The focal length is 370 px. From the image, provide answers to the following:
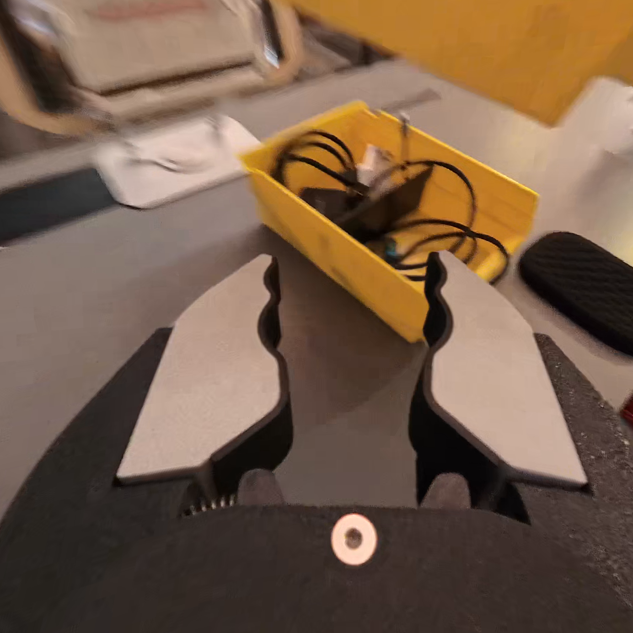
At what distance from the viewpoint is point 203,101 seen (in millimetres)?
446

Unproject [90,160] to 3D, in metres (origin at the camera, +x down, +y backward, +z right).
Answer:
(-0.241, -0.579, -0.337)

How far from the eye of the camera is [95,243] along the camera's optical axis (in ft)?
1.592

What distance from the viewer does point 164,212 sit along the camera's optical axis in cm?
51.6

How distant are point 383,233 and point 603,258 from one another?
0.290 metres

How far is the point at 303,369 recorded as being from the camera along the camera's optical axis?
38.8 cm

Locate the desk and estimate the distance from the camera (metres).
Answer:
(38, 317), 0.426 metres

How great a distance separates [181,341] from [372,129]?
50.4 centimetres

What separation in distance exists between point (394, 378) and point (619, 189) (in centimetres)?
52.7

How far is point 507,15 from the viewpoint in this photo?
109mm

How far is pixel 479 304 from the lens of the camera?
9.6 cm

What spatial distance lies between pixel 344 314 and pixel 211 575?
376 mm

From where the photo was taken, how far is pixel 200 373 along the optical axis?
83mm

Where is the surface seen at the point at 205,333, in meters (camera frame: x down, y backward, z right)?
(0.003, -0.094, -0.026)

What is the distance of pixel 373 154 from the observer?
1.568 feet
